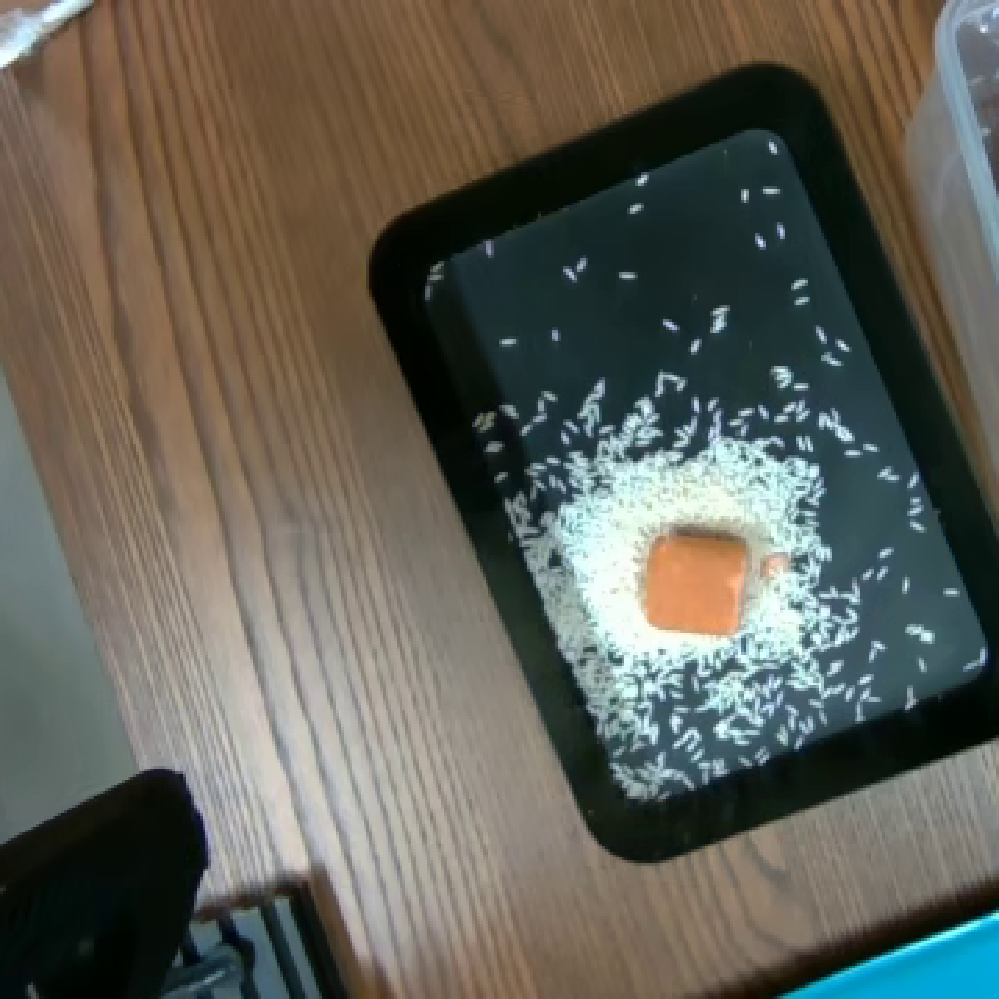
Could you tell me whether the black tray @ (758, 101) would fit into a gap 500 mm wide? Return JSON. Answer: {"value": true}
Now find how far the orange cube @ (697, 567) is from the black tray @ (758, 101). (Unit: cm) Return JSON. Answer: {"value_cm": 19.1}
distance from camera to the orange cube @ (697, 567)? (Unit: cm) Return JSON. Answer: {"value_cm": 35.6}
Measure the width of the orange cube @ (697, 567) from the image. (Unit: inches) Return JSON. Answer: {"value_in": 1.5}
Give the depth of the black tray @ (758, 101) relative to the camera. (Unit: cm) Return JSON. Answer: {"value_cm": 36.7}
